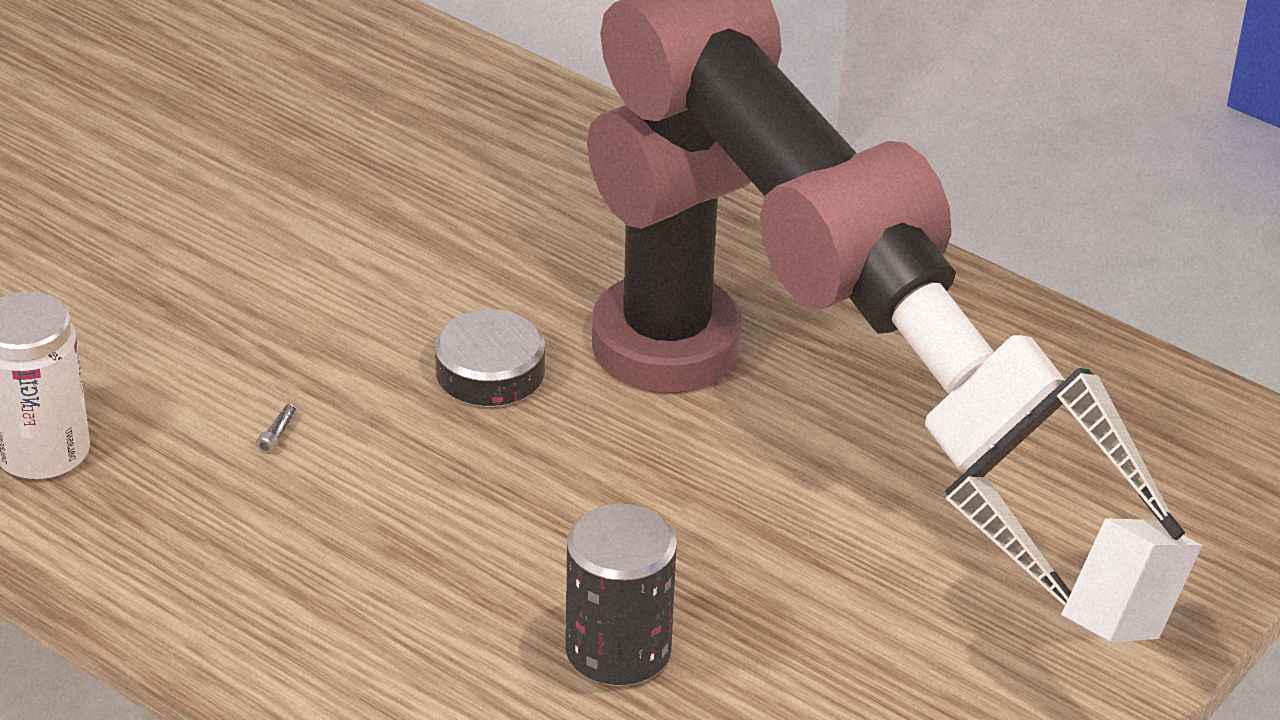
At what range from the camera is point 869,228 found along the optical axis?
1.911 meters

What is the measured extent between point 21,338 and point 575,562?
1.457 ft

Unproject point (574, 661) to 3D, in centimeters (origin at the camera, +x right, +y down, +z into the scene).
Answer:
(-4.5, 20.8, 197.2)

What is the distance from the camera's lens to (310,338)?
2252 mm

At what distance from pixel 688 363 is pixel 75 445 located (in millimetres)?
465

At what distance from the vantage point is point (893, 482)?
2139 mm

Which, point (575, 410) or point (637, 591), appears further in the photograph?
point (575, 410)

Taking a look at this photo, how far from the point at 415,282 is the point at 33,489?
0.369 meters

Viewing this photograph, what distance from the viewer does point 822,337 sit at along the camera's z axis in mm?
2270

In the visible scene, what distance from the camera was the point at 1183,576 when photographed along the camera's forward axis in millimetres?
1857

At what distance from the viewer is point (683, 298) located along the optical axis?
2.182 metres

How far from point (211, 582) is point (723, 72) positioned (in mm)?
514

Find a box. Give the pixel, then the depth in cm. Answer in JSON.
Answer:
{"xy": [1131, 580], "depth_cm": 179.4}

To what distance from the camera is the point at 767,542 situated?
2.086 m

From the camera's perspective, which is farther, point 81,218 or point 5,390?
point 81,218

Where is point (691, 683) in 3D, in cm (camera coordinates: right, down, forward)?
(3.6, 22.4, 197.4)

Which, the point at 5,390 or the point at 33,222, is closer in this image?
the point at 5,390

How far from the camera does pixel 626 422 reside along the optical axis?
2.184 metres
